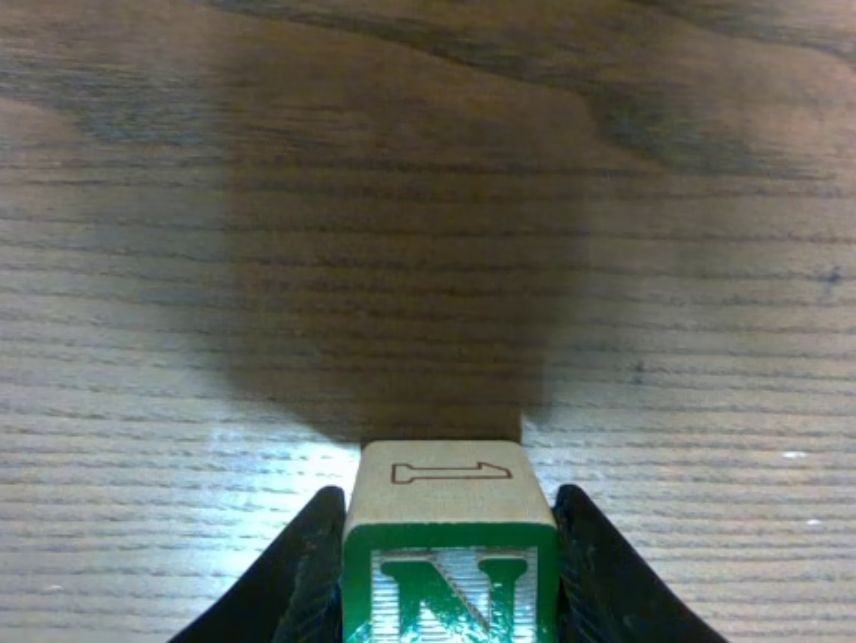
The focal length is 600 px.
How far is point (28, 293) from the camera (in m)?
0.096
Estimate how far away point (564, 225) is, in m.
0.099
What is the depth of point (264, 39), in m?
0.087
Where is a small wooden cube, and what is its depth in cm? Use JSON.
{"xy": [448, 579], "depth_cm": 7.6}
